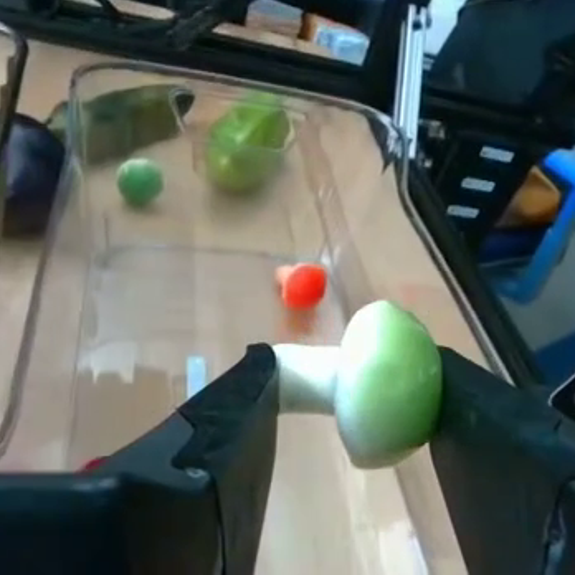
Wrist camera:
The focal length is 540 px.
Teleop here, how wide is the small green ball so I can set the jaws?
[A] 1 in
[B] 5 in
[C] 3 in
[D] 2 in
[A]

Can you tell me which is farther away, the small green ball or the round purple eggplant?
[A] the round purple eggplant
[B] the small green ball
[B]

